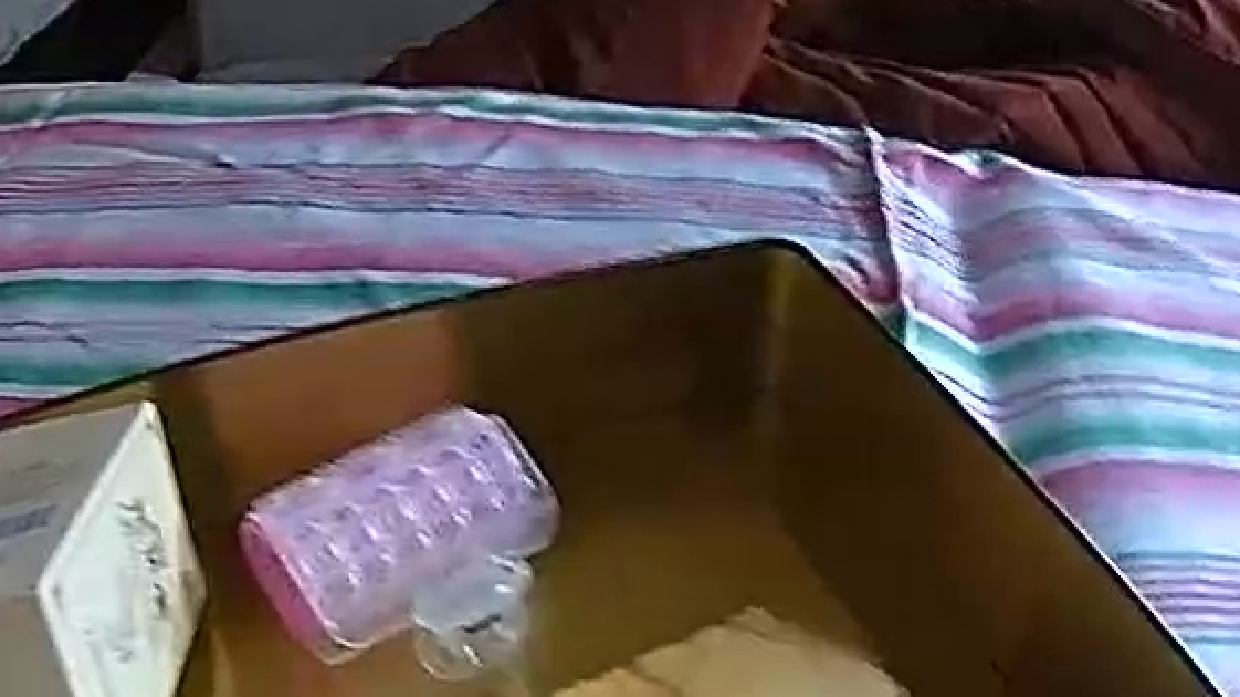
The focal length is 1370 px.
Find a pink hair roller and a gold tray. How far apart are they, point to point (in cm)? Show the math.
Pink hair roller: at (390, 523), depth ≈ 30.6 cm
Gold tray: at (1075, 571), depth ≈ 27.8 cm
Offset across the image ≈ 14.9 cm
Depth offset = 30.6 - 27.8 = 2.8 cm
Straight-line distance = √(offset across the image² + depth offset²) = √(14.9² + 2.8²) = 15.2 cm
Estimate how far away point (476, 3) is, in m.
0.974
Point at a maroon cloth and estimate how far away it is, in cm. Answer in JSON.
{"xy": [1042, 49], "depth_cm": 61.4}
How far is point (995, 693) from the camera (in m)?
0.313
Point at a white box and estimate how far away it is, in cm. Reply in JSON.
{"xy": [18, 625], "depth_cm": 21.7}
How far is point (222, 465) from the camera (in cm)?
32.8
